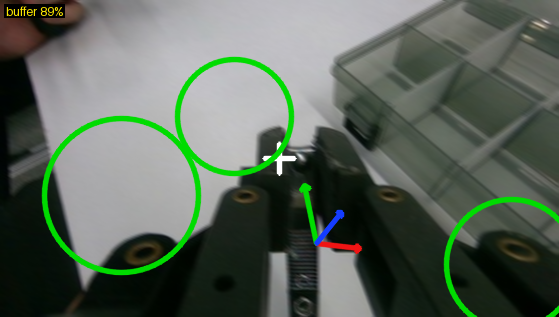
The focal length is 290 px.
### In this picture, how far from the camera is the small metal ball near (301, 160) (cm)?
10.0

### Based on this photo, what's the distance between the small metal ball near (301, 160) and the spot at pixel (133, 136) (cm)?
17.2

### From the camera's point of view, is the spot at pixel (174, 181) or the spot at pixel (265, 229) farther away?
spot at pixel (174, 181)

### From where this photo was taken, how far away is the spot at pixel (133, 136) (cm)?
22.2

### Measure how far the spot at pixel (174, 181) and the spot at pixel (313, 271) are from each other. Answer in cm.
13.3

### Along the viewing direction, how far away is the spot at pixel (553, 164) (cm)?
16.3

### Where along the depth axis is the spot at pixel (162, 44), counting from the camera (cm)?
28.1

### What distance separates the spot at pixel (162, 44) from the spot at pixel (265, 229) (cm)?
27.5

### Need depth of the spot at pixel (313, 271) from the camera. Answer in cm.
9.5

